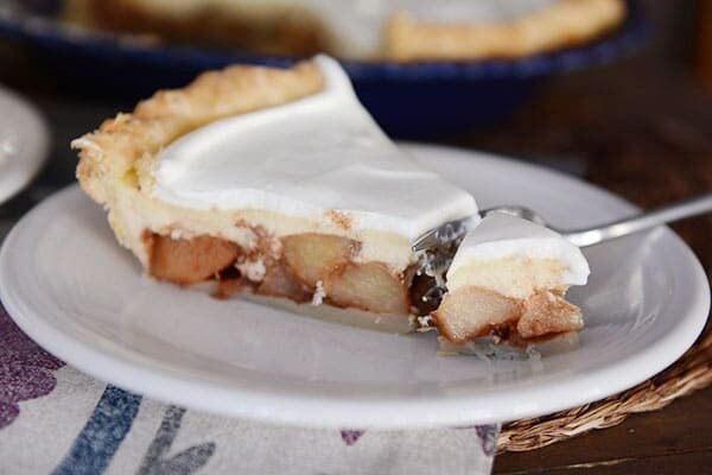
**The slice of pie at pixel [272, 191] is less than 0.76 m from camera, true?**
Yes

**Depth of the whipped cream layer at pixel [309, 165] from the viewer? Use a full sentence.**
The camera's distance to the whipped cream layer at pixel [309, 165] comes out to 0.445 m.

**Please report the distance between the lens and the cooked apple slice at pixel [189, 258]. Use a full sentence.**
The range from the camera to the cooked apple slice at pixel [189, 258] is 0.447 m.

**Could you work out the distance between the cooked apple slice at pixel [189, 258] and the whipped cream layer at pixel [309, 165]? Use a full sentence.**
From the cooked apple slice at pixel [189, 258] to the whipped cream layer at pixel [309, 165] it is 0.039 m.

